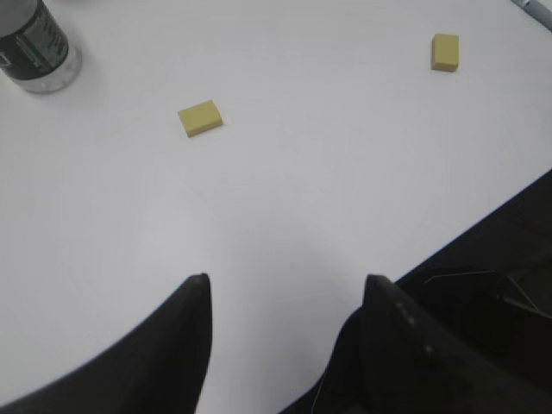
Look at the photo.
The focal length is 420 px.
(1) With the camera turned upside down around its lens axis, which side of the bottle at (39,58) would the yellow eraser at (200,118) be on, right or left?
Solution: left
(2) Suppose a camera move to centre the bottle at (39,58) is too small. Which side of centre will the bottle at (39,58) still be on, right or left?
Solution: left
